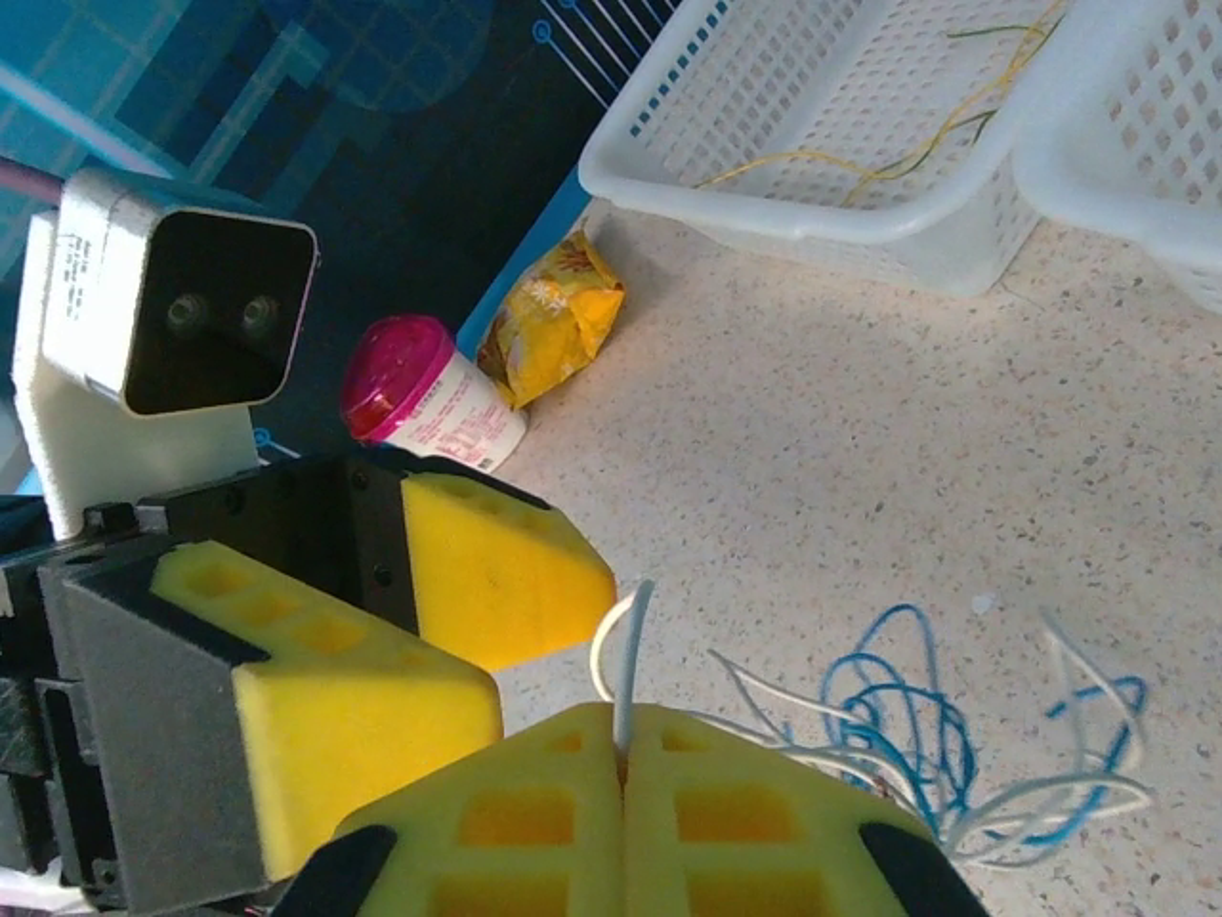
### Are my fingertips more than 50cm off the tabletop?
No.

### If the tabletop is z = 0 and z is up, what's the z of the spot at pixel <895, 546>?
Relative to the tabletop, the height of the spot at pixel <895, 546> is 0.0cm.

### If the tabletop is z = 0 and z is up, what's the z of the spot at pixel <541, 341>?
Measured up from the tabletop, the spot at pixel <541, 341> is at 4.1cm.

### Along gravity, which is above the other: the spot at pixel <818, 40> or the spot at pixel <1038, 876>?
The one that's higher is the spot at pixel <818, 40>.

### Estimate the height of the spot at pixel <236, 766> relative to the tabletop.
Relative to the tabletop, the height of the spot at pixel <236, 766> is 25.5cm.

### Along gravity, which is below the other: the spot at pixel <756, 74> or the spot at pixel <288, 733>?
The one that's lower is the spot at pixel <756, 74>.

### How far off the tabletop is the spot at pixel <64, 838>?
The spot at pixel <64, 838> is 25.5cm above the tabletop.

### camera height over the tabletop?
The lens's height over the tabletop is 30.8cm.

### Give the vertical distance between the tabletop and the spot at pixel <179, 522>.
Relative to the tabletop, the height of the spot at pixel <179, 522> is 25.9cm.

